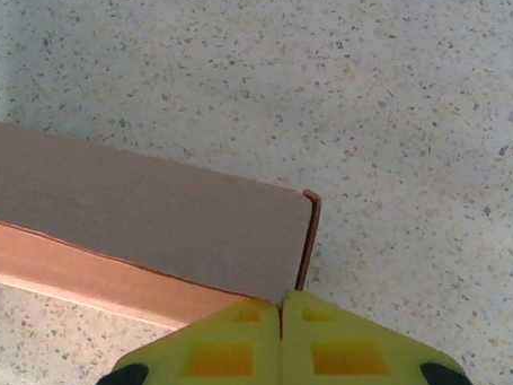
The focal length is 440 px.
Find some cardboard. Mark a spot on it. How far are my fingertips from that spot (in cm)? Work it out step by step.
Where the fingertips would meet: at (282, 316), depth ≈ 9.3 cm
Cardboard: at (150, 238), depth ≈ 10.4 cm
Ahead = object depth - fingertip depth = 10.4 - 9.3 = 1.1 cm
Right of the fingertips ≈ -3.1 cm
Down from the fingertips ≈ -1.4 cm
Distance = √(ahead² + right² + down²) = √(1.1² + (-3.1)² + (-1.4)²) = 3.6 cm
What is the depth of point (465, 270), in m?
0.204
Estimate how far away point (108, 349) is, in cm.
20.8
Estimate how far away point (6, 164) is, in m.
0.121
